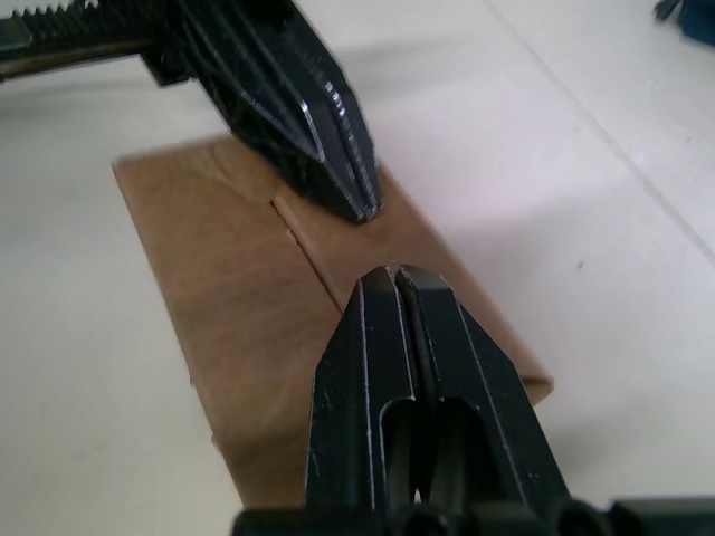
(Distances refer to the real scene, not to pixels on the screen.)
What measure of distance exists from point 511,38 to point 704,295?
0.18m

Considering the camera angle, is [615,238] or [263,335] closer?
[263,335]

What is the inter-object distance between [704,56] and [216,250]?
0.34 m

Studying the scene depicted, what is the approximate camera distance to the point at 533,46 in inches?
10.46

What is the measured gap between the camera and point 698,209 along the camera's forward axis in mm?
207

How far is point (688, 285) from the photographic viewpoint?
0.18 metres

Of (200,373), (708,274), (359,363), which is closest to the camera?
(359,363)

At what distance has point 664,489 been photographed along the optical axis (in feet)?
0.43

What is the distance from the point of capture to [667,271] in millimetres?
184

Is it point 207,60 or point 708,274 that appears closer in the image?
point 207,60

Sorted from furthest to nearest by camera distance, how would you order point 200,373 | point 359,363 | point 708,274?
point 708,274 → point 200,373 → point 359,363

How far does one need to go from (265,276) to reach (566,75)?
237 mm

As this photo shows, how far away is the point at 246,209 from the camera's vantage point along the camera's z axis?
119mm

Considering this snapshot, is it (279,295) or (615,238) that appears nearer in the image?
(279,295)

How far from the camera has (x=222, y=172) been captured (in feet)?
0.41

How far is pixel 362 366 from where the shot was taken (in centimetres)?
6.4

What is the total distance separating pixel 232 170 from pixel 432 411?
0.09 metres

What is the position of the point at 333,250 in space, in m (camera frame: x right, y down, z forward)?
(-0.006, -0.004, 0.113)

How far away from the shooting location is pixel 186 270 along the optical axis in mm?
110

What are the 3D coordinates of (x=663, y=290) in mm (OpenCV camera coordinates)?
(126, 10, 178)

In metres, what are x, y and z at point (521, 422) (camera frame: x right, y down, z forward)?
(0.022, 0.021, 0.059)

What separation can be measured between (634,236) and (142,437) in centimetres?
21.1

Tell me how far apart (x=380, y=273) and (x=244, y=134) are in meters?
0.05
